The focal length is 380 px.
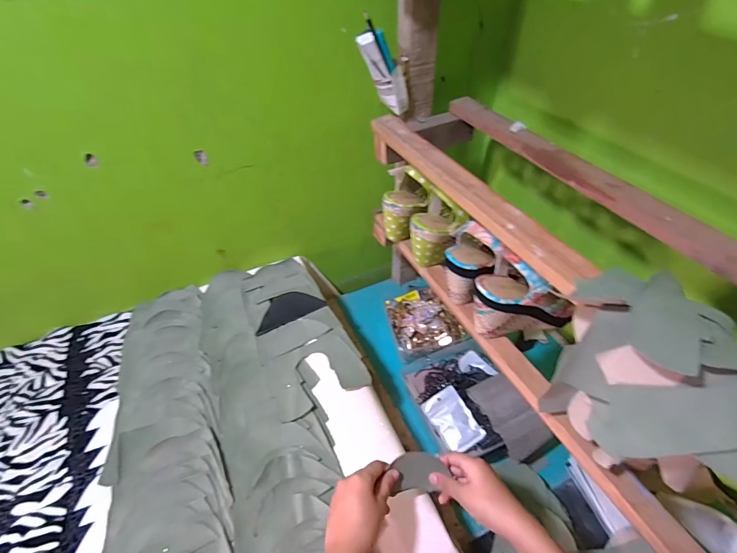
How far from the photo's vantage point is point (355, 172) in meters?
0.79

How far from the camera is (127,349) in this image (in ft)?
2.28

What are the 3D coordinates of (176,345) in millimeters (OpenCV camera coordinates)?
(-350, 126, 696)

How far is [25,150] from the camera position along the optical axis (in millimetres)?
540

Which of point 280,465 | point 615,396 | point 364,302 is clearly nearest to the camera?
point 615,396

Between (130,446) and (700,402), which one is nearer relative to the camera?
(700,402)

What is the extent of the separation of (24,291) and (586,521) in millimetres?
1052

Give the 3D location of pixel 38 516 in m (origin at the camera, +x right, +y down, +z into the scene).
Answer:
(-0.436, 0.318, 0.507)

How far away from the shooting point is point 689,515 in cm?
61.3

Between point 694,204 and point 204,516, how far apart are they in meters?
0.82

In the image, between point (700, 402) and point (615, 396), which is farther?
point (615, 396)

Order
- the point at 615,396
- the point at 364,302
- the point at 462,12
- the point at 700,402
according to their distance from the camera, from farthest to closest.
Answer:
1. the point at 364,302
2. the point at 462,12
3. the point at 615,396
4. the point at 700,402

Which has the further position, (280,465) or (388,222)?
(388,222)

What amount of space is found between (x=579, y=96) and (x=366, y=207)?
0.44 meters

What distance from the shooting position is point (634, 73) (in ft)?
1.87

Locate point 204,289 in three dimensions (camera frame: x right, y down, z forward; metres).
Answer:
(-0.343, 0.028, 0.797)

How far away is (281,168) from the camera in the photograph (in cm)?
75.0

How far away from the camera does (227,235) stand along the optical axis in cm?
77.4

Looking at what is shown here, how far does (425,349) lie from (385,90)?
0.49 metres

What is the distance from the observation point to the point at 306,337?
0.70 metres

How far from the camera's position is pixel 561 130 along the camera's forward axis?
2.326 ft

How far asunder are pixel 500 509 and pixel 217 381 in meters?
0.46

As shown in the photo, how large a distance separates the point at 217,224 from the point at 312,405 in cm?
40.2
